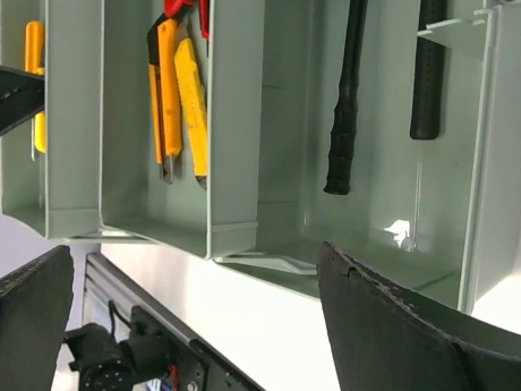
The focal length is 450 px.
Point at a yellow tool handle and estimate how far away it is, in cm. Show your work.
Position in the image: (187, 67)
Endpoints: (182, 39), (205, 176)
Span in the image = √((205 − 182)² + (176 − 39)²) = 139 px
Real span ≈ 11.4 cm
Distance from the camera = focal length × real span / span in the image = 450 × 11.4 / 139 = 36.9 cm
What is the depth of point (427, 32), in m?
0.234
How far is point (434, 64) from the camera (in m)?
0.319
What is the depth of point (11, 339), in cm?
9.7
